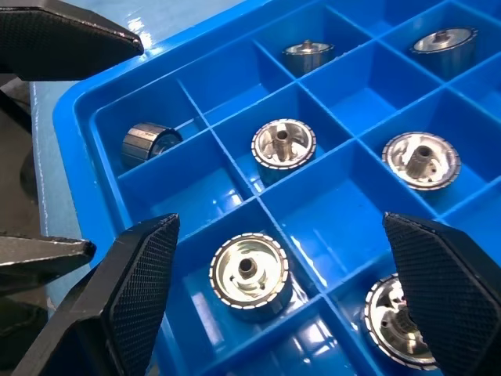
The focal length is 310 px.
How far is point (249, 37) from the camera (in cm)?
20.1
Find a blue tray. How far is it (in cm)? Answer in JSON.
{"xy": [225, 95], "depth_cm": 22.3}
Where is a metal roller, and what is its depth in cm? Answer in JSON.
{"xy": [249, 274], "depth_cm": 13.8}
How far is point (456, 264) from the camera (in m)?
0.07
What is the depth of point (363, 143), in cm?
15.9
